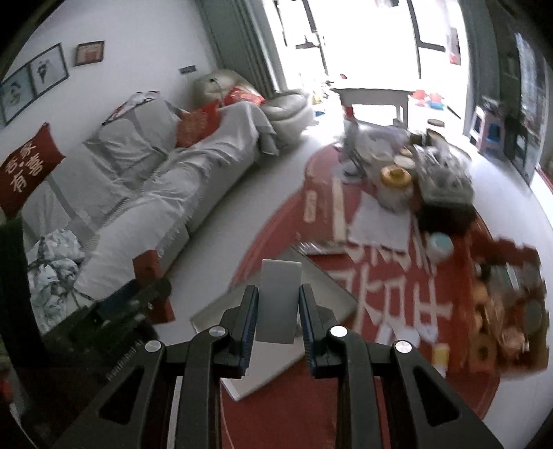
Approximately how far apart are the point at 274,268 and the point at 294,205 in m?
0.525

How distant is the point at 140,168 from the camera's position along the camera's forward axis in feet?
3.877

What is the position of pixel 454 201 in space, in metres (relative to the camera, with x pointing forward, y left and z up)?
(0.365, -0.407, 0.081)

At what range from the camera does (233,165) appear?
4.171 feet

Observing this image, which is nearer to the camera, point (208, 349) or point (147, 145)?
point (208, 349)

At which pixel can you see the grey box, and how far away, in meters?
[279,300], 0.115 meters

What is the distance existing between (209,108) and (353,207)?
1.330m

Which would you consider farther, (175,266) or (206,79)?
(206,79)

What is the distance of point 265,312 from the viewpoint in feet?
0.375

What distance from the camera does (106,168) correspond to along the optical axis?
100.8 cm

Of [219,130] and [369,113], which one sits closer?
[219,130]

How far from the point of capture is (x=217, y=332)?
77mm

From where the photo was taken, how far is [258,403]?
0.939 ft

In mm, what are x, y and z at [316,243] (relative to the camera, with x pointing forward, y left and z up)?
(477, -85, -17)

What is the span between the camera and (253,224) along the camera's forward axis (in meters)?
1.276

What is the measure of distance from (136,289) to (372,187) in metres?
0.642

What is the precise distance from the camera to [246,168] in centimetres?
148.9

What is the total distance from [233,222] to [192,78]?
179.4 centimetres
